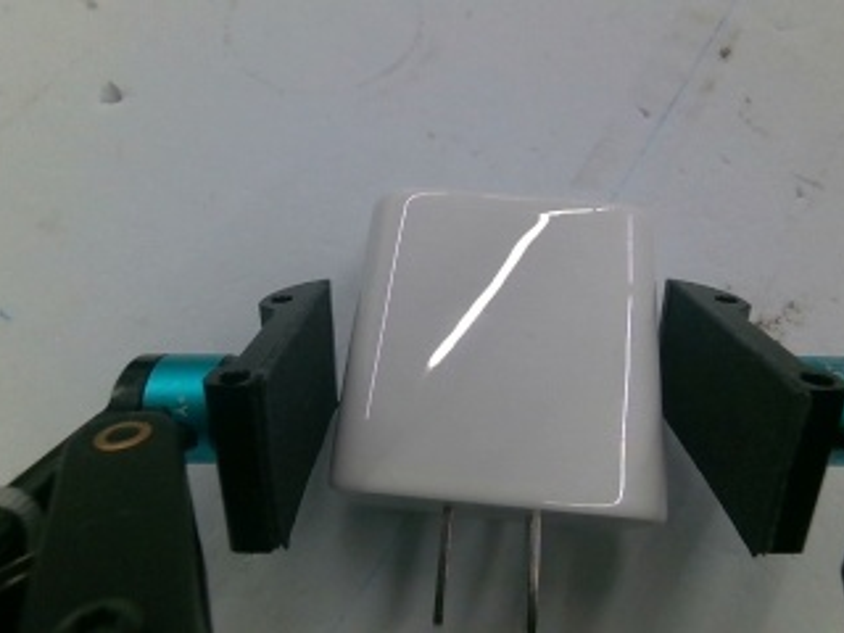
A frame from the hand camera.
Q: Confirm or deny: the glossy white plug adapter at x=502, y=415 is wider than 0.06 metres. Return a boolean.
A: False
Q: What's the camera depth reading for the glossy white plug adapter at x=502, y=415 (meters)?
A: Approximately 0.07 metres.
